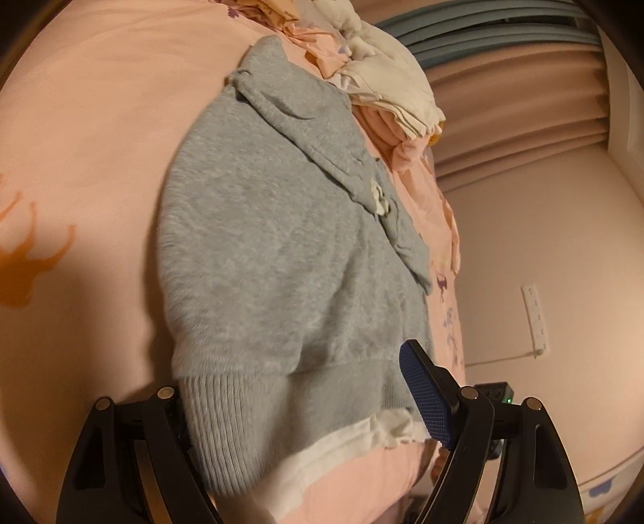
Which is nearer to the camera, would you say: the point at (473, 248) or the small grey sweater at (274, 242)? The small grey sweater at (274, 242)
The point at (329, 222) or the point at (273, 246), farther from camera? The point at (329, 222)
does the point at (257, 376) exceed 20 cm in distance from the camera Nope
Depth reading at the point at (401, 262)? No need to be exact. 38 cm
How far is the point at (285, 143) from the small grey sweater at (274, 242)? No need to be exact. 11 cm
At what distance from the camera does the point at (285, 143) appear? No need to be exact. 19 cm
